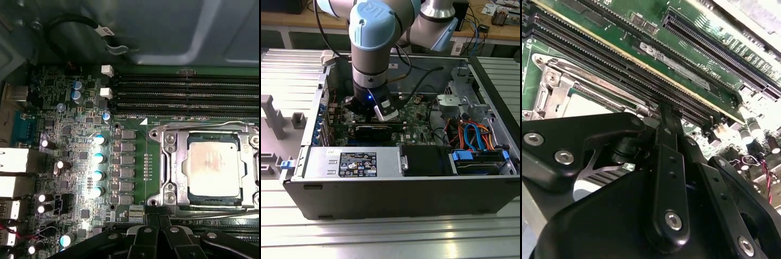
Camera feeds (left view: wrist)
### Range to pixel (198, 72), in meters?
0.19 m

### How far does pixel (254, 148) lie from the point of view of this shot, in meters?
0.16 m

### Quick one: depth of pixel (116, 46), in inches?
7 in

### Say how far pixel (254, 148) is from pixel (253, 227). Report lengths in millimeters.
61 mm

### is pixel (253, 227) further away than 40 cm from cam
No

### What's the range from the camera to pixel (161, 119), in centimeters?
18 cm

